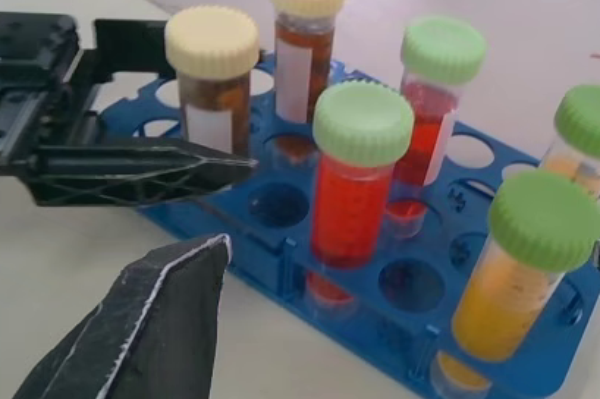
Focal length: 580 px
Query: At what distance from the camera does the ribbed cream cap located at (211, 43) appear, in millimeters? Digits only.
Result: 211
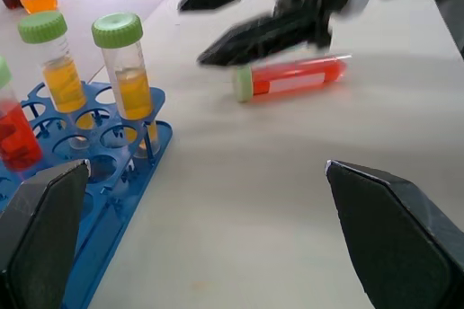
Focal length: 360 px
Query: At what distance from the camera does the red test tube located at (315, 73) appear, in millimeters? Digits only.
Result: 355
